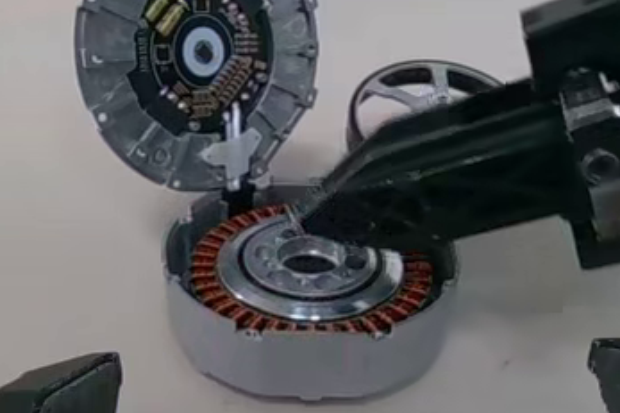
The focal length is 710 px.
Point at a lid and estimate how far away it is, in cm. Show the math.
Position in the image: (195, 25)
Edges: (75, 43), (317, 43)
Size in the image = 317 - 75 = 242 px
Actual size: about 7.0 cm
Depth = focal length * actual size / size in the image = 710 * 7.0 / 242 = 20.5 cm
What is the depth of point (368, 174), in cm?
17.0
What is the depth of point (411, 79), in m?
0.276
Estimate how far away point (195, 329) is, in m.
0.182
